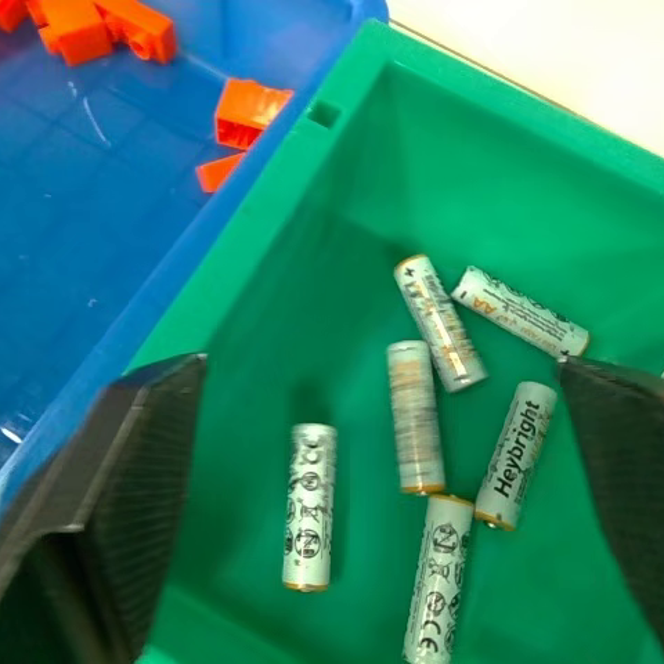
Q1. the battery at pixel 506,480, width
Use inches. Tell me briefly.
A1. 0.5 in wide.

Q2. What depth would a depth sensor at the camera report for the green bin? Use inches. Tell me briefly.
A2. About 6.3 in.

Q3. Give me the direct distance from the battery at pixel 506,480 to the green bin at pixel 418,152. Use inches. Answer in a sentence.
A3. I get 4.2 in.

